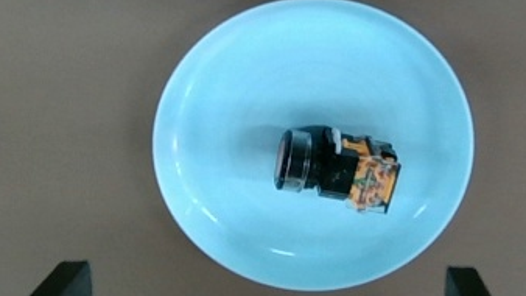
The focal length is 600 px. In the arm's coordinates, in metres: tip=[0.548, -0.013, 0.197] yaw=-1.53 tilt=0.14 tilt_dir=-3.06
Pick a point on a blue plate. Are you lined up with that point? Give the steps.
Blue plate: at (312, 59)
Going straight down, the gripper lands at: (289, 81)
Offset right in the picture ≈ 0.014 m
Offset up in the picture ≈ 0.012 m
Picture right, in the arm's axes = (cos(yaw), sin(yaw)) = (cos(-1.53), sin(-1.53)) = (0.041, -0.999)
Picture up, in the arm's axes = (-sin(yaw), cos(yaw)) = (0.999, 0.041)
Move = offset right × picture right + offset up × picture up = 0.014 × (0.041, -0.999) + 0.012 × (0.999, 0.041) = (0.013, -0.013) m
Goal = tip + move = (0.548, -0.013) + (0.013, -0.013) = (0.561, -0.026) m
Length of the move = √(0.013² + (-0.013)²) = 0.018 m
Lined up (within 0.02 m)? 0.018 < 0.02, so yes
